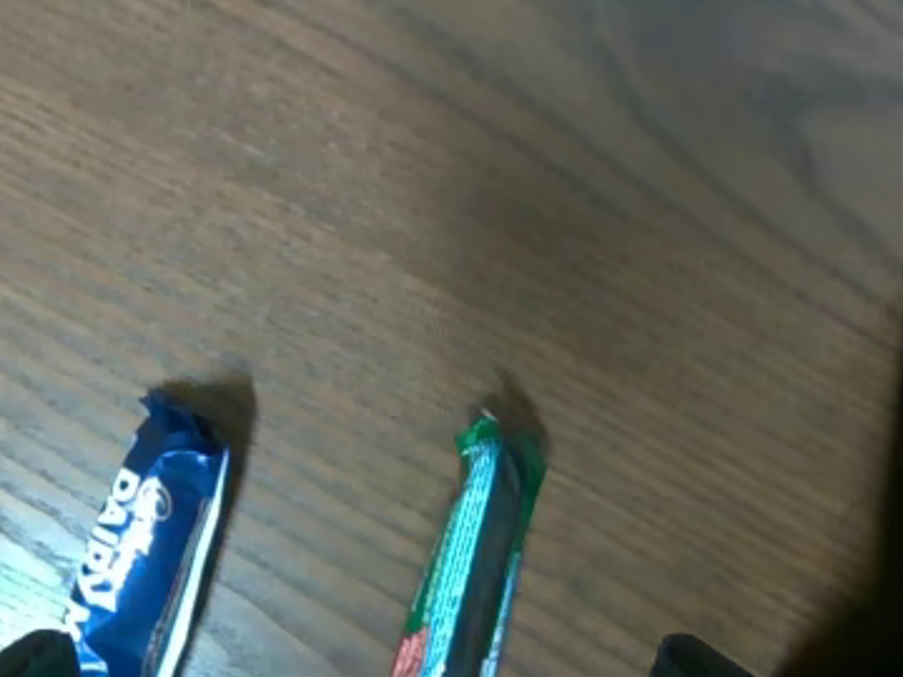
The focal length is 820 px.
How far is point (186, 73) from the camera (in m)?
0.269
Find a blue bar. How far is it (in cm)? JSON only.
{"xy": [146, 560], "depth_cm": 24.1}
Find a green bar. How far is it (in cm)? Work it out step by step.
Position in the image: (457, 613)
Edges: (407, 619), (499, 644)
Apparent size = sqrt((499 - 407)**2 + (644 - 619)**2) = 95 px
Actual size ~ 2.9 cm
Distance = focal length * actual size / apparent size = 820 * 2.9 / 95 = 25.0 cm
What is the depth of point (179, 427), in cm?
24.8
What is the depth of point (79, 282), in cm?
26.6
